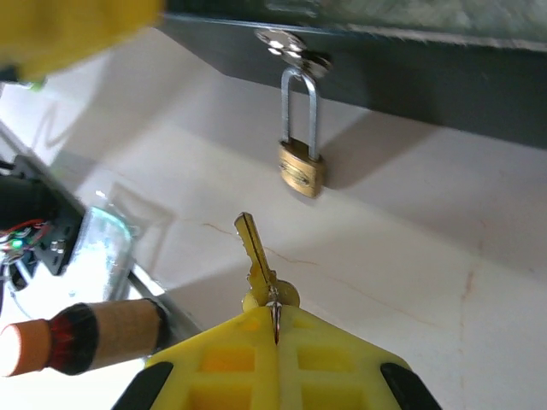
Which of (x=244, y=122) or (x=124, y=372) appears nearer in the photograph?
(x=244, y=122)

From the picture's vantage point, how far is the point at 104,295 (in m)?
0.294

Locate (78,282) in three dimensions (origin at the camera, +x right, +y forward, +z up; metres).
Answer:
(-0.188, 0.324, -0.075)

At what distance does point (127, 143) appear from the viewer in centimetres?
31.9

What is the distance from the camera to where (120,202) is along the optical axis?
31.2cm

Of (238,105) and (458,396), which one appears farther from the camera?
(238,105)

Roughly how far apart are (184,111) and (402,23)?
0.214 m

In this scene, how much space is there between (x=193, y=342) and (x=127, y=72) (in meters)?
0.336

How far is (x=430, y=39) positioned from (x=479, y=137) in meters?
0.085

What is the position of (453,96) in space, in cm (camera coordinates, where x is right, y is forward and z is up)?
(6.8, 12.5, 4.1)

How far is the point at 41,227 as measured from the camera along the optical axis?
1.233 ft

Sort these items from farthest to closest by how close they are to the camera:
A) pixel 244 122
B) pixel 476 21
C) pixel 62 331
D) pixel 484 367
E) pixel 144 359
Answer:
1. pixel 144 359
2. pixel 244 122
3. pixel 62 331
4. pixel 484 367
5. pixel 476 21

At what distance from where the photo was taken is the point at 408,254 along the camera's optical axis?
0.170 metres

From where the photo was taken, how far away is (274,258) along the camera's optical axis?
8.42 inches

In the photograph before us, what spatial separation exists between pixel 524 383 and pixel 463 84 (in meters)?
0.125

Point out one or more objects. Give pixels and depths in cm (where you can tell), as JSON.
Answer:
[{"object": "padlock", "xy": [301, 170], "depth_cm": 18.7}, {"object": "key", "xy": [255, 256]}, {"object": "silver hasp", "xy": [291, 47], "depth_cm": 13.5}]

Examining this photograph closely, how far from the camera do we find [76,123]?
1.252 feet

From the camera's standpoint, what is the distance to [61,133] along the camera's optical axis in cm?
39.9
